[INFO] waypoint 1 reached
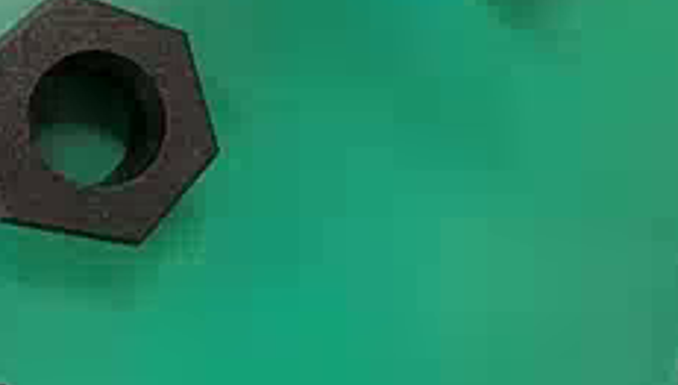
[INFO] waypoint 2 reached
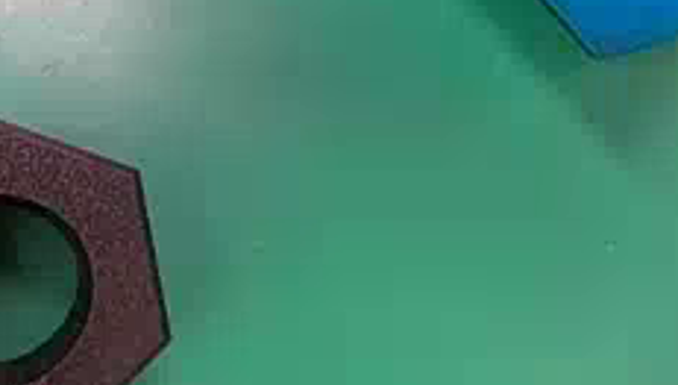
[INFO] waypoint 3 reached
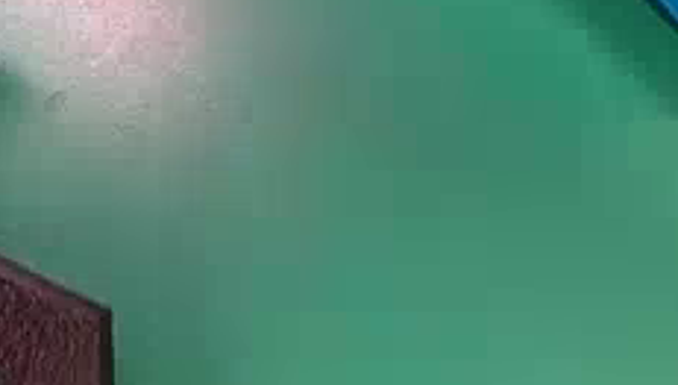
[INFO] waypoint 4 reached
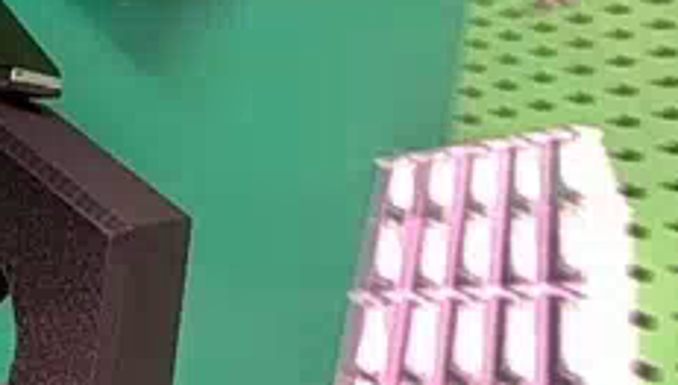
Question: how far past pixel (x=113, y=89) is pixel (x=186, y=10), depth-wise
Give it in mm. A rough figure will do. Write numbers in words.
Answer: Sixty-eight millimetres.

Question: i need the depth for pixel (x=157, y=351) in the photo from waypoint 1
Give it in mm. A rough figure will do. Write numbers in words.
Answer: Two hundred eighty-eight millimetres.

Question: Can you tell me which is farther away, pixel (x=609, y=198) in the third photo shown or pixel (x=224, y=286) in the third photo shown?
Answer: Pixel (x=609, y=198) in the third photo shown.

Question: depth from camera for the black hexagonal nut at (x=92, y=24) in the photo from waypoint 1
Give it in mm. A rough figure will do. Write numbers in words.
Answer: Two hundred twenty-four millimetres.

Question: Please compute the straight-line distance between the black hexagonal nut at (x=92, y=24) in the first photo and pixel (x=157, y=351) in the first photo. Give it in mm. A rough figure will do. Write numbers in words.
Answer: One hundred forty-seven millimetres.

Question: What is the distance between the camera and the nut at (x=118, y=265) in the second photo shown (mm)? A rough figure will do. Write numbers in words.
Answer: One hundred seventy-four millimetres.

